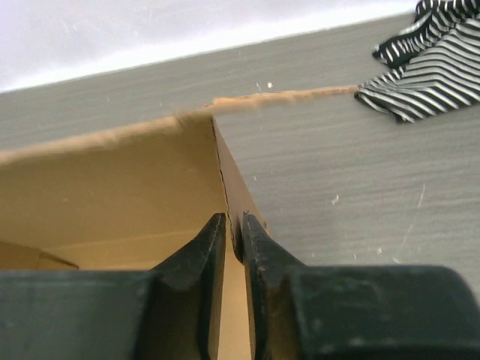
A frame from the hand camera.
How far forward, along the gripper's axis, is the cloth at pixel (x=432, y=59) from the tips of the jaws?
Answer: 10.6 inches
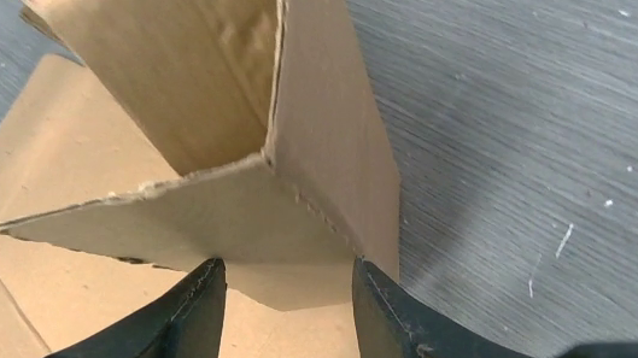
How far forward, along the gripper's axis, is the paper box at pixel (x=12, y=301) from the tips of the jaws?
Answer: 3.9 inches
